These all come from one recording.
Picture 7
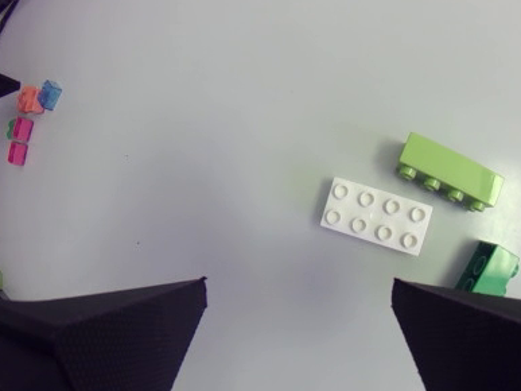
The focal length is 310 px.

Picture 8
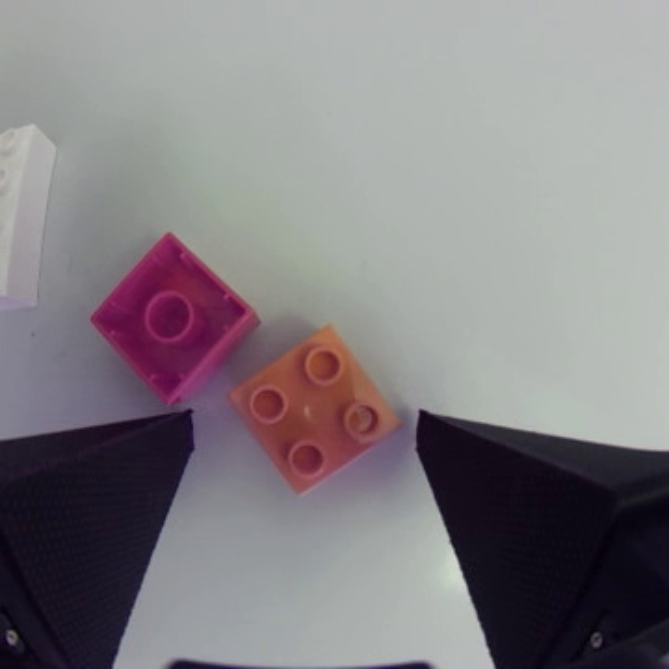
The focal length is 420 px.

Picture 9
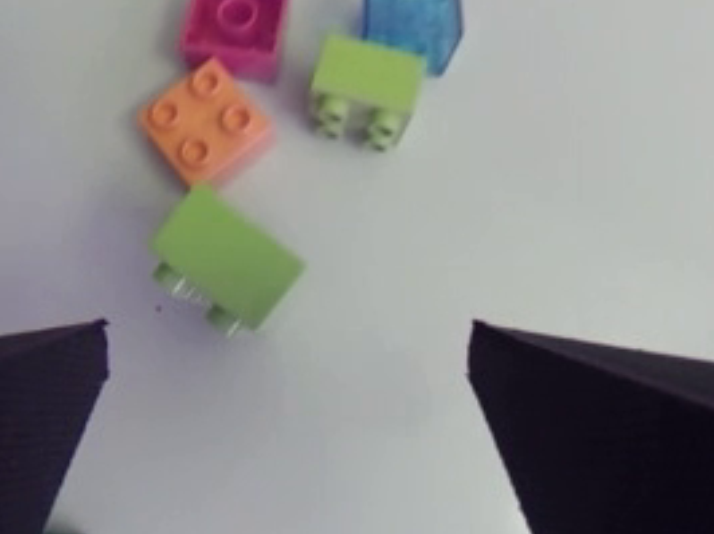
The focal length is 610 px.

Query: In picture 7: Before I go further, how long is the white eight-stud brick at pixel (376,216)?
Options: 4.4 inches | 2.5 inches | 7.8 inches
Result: 2.5 inches
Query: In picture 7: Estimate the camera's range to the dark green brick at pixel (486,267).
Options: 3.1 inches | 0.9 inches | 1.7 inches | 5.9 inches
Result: 5.9 inches
